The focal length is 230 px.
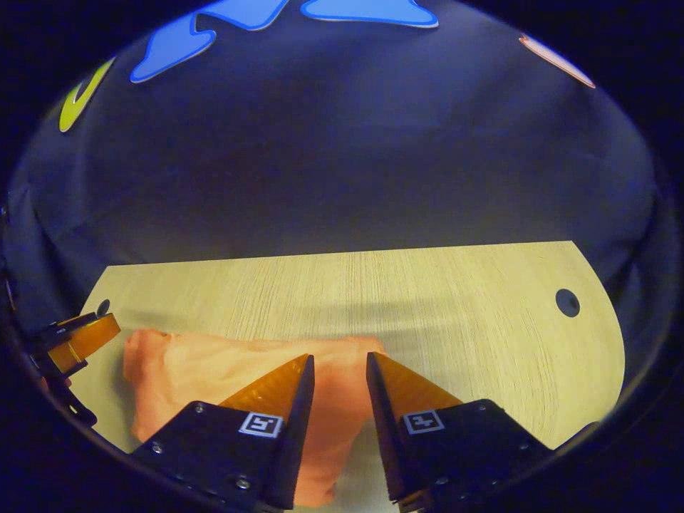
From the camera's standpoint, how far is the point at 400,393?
90 millimetres

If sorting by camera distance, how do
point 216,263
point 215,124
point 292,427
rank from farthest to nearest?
point 216,263, point 215,124, point 292,427

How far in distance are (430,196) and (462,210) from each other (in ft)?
0.174

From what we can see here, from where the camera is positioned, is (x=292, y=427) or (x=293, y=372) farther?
(x=293, y=372)

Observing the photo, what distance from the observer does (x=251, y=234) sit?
0.304 m

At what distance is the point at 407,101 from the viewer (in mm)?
174

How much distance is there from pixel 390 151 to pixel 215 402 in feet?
1.146

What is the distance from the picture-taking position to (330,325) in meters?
0.237

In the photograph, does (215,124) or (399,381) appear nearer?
(399,381)

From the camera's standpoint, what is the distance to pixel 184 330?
235 millimetres

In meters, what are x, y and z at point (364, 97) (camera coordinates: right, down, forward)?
(0.023, -0.179, 0.175)

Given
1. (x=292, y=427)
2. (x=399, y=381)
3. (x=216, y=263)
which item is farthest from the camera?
(x=216, y=263)

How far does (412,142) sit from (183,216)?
32.2 cm

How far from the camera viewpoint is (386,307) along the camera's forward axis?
0.814 feet

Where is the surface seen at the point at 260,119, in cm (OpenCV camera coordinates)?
(-8.4, -16.4, 18.8)

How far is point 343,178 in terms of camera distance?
24.5 centimetres

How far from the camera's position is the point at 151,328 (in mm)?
231

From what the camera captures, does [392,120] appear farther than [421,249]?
No

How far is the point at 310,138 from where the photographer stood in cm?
20.9

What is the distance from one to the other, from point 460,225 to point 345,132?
0.666ft

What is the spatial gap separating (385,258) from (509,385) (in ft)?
0.792

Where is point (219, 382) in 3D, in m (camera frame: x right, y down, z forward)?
(-0.127, 0.147, 0.179)

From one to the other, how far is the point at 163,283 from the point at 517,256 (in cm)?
58.3
